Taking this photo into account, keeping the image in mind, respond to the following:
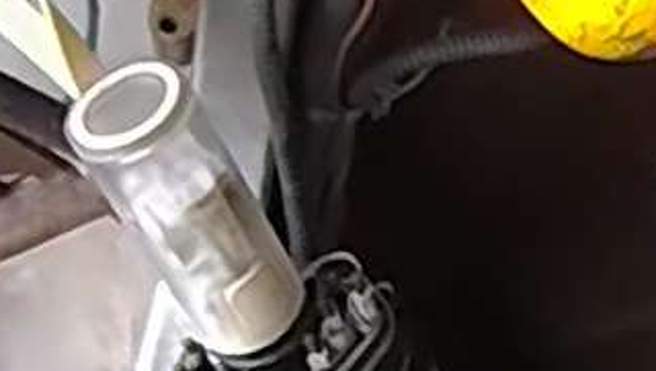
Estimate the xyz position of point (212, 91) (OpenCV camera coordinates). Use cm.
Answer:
(-3.3, -2.7, 38.4)

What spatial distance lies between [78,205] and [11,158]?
3.0 cm

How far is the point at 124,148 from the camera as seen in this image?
0.30 m

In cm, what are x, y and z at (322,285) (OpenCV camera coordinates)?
(-0.2, 2.8, 37.6)

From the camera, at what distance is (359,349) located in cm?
37.0

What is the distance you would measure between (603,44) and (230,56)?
0.15 meters

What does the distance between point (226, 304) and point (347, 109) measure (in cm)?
9.1

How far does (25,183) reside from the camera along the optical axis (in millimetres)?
486

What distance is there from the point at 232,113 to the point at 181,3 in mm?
35

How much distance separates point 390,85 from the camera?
413mm

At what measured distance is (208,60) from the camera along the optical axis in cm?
37.7

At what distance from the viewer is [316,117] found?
415mm

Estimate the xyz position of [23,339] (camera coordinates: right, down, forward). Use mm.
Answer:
(-161, 81, 708)

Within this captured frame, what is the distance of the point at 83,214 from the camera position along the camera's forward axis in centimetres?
47.7

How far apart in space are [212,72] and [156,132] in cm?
7.9

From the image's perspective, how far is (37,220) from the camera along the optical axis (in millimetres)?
481

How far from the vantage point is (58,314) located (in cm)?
71.4
